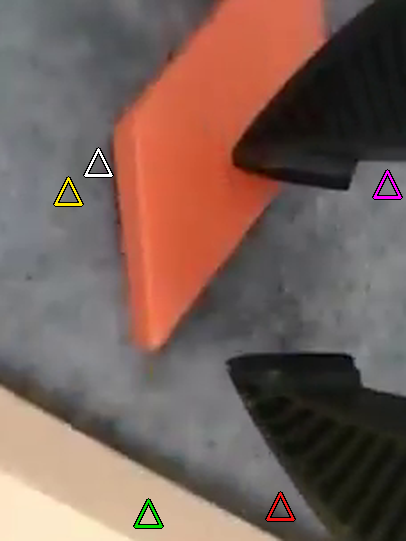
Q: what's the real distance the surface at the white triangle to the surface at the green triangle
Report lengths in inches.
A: 2.1
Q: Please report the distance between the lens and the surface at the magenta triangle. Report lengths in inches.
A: 5.6
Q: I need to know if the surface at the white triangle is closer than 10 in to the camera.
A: Yep.
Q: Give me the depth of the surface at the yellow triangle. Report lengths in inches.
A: 4.8
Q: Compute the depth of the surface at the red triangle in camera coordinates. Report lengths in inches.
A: 5.1
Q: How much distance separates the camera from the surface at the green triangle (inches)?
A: 4.5
